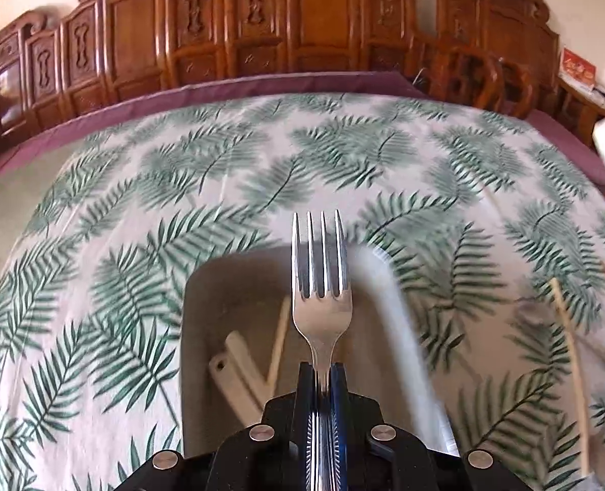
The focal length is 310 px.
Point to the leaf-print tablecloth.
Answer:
[170, 193]

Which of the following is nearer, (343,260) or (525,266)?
(343,260)

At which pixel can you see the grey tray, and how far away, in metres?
[201,304], 0.179 metres

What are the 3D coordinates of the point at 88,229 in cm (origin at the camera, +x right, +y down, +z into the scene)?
(-23.9, -2.7, 29.1)

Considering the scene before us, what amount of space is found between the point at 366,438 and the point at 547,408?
0.197 metres

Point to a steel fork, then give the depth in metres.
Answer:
(321, 299), 0.136 metres

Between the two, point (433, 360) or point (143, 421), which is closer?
point (143, 421)

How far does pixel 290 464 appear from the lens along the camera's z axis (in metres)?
0.065

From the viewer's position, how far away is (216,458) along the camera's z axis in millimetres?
62

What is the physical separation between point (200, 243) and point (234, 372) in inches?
5.22

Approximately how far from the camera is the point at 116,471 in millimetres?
133

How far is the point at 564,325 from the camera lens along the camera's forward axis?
20.4 centimetres

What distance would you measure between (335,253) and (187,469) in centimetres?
12.0

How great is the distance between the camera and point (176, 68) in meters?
0.969

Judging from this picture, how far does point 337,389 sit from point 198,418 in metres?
0.087

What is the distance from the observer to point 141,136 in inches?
17.34

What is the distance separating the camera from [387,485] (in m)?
0.056

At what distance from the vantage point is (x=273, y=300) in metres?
0.219

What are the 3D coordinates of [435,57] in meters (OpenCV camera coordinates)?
(0.413, -0.637, 0.825)

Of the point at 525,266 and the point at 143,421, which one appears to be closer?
the point at 143,421
